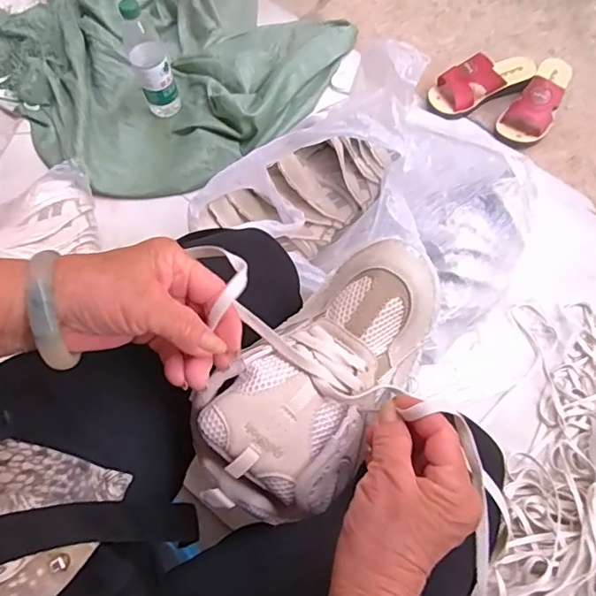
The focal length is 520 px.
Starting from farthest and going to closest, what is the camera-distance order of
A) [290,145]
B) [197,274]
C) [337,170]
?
[337,170]
[290,145]
[197,274]

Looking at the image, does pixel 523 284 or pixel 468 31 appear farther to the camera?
pixel 468 31

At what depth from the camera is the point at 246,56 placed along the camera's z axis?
38.25 inches

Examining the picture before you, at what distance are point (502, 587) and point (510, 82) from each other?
0.890 m

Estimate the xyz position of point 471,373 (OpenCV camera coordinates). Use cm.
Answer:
(26.4, 11.5, 78.7)

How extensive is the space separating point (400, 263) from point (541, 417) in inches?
21.72

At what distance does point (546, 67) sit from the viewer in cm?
102.9

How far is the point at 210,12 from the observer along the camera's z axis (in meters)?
1.059

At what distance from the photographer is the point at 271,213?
0.773m

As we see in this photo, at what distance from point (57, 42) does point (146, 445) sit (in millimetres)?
964

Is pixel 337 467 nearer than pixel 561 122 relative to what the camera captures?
Yes

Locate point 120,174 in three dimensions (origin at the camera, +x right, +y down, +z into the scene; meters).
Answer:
(-0.323, -0.224, 0.941)

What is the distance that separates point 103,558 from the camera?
0.294 meters

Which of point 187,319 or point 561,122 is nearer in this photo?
point 187,319

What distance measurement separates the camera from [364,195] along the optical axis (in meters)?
0.845

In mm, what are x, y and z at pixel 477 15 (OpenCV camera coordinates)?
(400, -628, 1149)

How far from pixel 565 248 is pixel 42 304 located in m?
0.843

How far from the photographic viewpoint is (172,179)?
93.0cm

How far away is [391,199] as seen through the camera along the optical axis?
1.939ft

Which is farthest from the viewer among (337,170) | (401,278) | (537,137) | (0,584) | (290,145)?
(537,137)

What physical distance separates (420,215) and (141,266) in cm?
45.6

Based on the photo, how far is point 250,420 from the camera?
12.92 inches

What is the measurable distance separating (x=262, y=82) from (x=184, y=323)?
2.635ft
